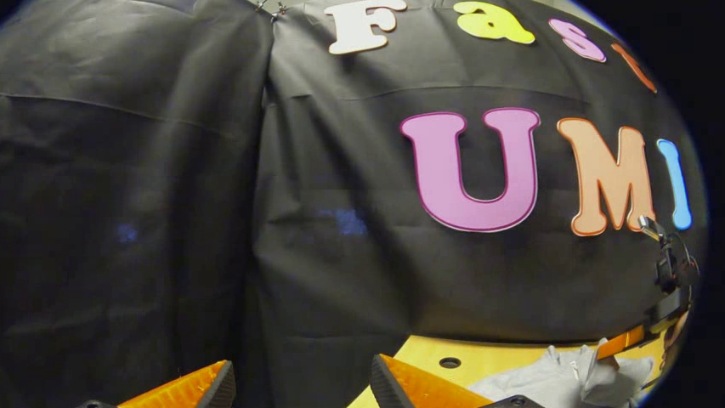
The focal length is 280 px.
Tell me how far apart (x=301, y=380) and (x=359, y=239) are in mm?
494

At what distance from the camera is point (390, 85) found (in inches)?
26.87

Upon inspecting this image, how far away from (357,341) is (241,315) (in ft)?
1.051

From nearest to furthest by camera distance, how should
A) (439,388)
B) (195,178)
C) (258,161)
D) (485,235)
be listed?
(439,388)
(195,178)
(485,235)
(258,161)

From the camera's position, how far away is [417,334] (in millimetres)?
661

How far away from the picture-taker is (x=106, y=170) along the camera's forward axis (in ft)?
0.921

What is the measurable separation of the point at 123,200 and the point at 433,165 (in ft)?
2.107

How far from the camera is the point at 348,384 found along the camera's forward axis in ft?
2.000

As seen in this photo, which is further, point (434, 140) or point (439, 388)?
point (434, 140)

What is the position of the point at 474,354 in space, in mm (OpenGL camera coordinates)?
(303, -392, -536)

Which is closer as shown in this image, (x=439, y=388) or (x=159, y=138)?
(x=439, y=388)

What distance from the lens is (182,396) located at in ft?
0.223

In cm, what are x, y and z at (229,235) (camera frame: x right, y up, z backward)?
(-30.8, -7.9, -57.2)

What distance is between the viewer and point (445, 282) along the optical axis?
0.621 metres

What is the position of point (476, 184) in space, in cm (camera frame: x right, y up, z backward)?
(27.2, 6.0, -60.7)

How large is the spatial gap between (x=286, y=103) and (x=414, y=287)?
0.678 meters

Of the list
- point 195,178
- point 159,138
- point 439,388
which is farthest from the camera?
point 195,178

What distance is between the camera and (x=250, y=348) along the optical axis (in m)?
0.593

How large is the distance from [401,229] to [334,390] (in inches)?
21.68

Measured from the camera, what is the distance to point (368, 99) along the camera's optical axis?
2.306 feet

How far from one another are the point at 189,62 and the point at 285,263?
0.625 m

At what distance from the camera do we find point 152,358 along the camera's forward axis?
11.50 inches

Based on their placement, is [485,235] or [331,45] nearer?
[485,235]
